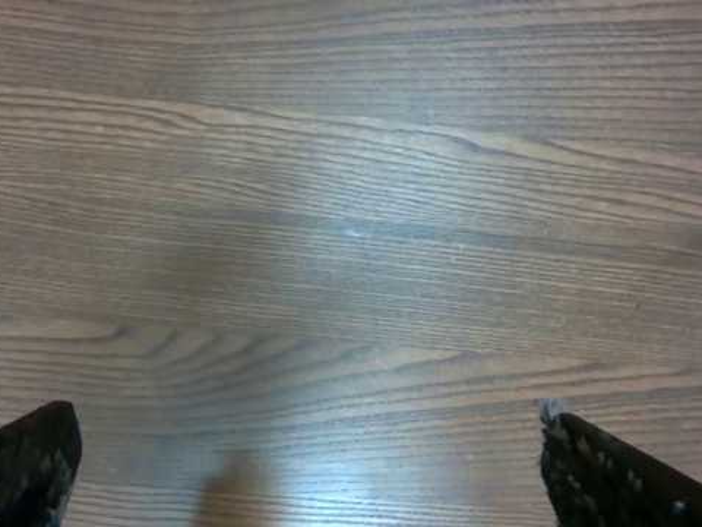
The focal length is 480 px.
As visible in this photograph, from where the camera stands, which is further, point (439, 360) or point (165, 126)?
point (439, 360)

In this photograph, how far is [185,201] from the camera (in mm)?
333

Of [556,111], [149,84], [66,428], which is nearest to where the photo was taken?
[66,428]

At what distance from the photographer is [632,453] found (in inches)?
3.03

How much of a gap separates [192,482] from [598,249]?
1.159 ft

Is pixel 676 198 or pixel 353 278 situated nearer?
pixel 353 278

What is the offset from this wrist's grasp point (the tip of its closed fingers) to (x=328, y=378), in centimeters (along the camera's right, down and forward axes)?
(-1.0, 5.2, 26.0)

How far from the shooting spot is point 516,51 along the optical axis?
352 millimetres

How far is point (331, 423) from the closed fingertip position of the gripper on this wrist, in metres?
0.277

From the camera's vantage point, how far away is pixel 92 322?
33.2 cm

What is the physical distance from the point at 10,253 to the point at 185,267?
0.124 meters

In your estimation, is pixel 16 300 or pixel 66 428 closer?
pixel 66 428

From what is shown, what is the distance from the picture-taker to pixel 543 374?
37.3cm

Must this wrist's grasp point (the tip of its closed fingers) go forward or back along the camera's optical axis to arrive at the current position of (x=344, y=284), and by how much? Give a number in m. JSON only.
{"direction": "forward", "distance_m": 0.255}

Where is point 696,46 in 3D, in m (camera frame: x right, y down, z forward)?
(0.255, -0.160, 0.366)

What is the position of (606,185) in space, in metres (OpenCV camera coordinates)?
(0.190, -0.058, 0.367)

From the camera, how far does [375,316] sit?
35.5 cm

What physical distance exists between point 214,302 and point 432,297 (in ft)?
0.526

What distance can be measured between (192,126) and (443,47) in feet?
0.619

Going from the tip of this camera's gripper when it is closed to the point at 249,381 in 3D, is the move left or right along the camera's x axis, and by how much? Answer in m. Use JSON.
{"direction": "left", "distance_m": 0.068}

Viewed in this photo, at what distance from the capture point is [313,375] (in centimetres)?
35.3

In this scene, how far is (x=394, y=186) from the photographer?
1.144 feet

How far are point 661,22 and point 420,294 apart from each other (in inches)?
10.50

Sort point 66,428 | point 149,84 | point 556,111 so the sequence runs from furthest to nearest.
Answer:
point 556,111 > point 149,84 > point 66,428

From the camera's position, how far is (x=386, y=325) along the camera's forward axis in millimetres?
356

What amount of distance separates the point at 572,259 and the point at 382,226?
0.147m

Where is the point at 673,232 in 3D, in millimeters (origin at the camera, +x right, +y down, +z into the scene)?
(244, -24, 375)
